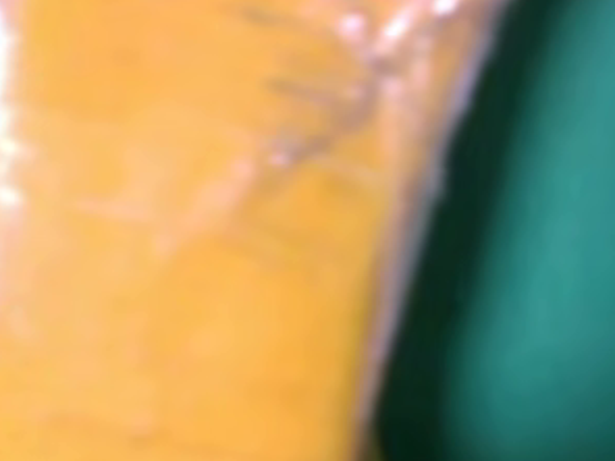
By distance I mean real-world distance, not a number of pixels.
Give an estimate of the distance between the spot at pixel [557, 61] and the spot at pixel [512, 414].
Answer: 3.6 cm
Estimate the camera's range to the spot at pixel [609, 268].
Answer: 12.2 cm
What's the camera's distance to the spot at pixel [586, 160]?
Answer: 12.0 cm
